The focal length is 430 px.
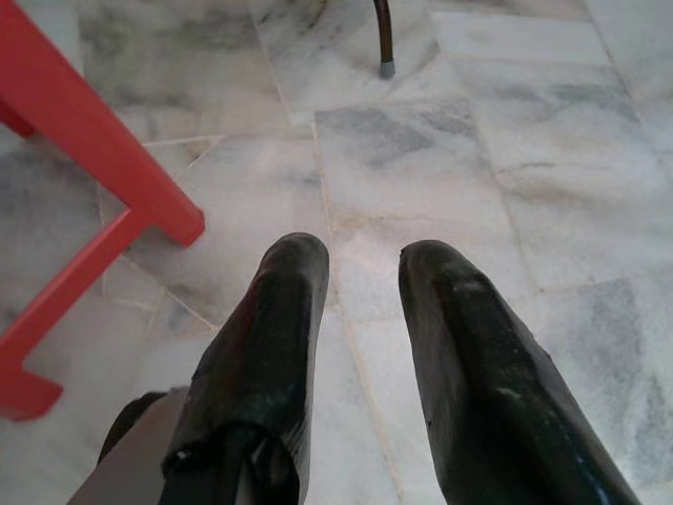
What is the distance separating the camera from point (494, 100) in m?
0.74

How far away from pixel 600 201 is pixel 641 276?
0.421 ft

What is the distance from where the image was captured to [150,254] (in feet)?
2.01

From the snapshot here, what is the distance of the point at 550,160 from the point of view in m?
0.70

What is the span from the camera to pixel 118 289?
1.935 feet

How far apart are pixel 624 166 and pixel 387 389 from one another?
539 millimetres

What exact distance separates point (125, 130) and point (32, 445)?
0.39 metres

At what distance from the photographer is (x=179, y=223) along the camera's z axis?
22.55 inches

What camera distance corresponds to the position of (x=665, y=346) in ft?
1.89

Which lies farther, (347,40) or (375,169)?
(347,40)

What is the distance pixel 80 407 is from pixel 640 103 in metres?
1.01

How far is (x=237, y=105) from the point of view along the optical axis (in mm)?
736

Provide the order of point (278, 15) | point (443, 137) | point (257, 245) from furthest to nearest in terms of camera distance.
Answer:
point (278, 15) → point (443, 137) → point (257, 245)

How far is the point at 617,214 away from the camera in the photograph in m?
0.66

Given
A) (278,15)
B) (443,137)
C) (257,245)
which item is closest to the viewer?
(257,245)

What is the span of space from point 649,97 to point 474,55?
321 mm

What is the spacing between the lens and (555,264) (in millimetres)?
622

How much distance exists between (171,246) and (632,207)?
70.8 cm

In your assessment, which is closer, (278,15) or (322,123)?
(322,123)

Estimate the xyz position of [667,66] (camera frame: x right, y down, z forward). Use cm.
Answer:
(62.4, -33.9, 79.0)

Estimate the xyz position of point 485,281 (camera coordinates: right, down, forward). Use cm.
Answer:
(2.6, 0.6, 7.4)

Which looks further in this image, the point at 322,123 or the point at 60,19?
the point at 60,19

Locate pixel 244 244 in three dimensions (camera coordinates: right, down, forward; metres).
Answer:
(-0.130, -0.005, 0.620)
